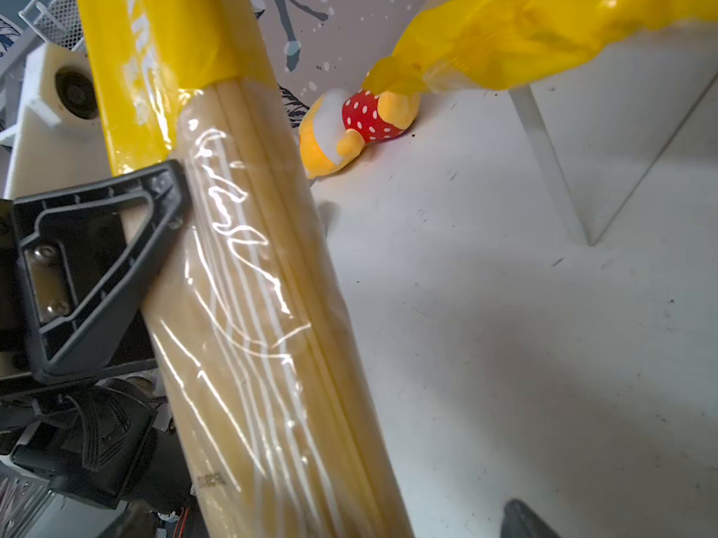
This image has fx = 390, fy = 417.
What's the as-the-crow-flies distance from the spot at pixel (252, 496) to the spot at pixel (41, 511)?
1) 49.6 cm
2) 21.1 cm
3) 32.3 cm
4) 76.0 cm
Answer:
4) 76.0 cm
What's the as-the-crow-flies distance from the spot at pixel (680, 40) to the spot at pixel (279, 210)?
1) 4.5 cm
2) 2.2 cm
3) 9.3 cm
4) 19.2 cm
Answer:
3) 9.3 cm
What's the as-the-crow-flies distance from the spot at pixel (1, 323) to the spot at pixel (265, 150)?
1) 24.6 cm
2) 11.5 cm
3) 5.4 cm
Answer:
2) 11.5 cm
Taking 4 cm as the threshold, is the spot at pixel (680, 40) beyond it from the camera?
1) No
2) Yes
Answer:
2) Yes
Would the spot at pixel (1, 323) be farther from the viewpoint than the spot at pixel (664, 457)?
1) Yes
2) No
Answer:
2) No
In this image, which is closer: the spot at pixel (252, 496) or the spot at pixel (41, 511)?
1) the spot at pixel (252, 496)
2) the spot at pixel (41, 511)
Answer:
1) the spot at pixel (252, 496)
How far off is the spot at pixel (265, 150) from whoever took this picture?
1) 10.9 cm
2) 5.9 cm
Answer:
1) 10.9 cm
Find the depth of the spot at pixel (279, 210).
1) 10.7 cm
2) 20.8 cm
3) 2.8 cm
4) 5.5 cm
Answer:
1) 10.7 cm
